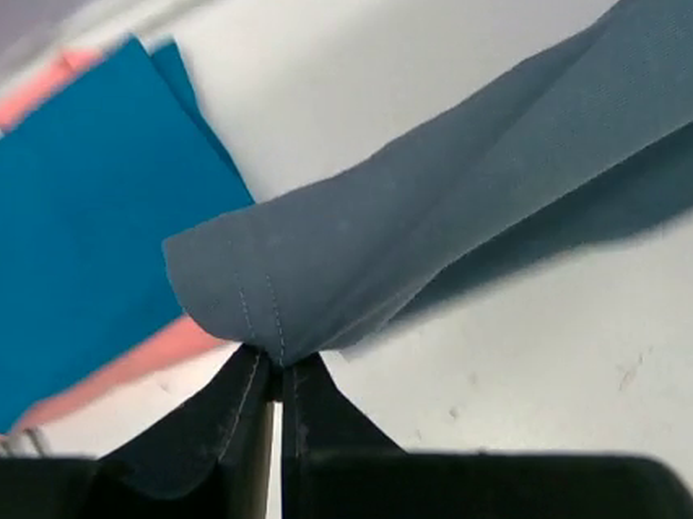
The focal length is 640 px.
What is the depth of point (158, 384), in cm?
48.1
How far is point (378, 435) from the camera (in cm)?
8.9
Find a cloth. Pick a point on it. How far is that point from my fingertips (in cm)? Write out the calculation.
Where the fingertips would meet: pixel (279, 349), depth ≈ 14.9 cm
Cloth: pixel (150, 129), depth ≈ 43.5 cm
Ahead = object depth − fingertip depth = 43.5 − 14.9 = 28.6 cm
Right of the fingertips ≈ -9.9 cm
Down from the fingertips ≈ -11.8 cm
Distance = √(ahead² + right² + down²) = √(28.6² + (-9.9)² + (-11.8)²) = 32.5 cm
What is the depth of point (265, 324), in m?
0.15
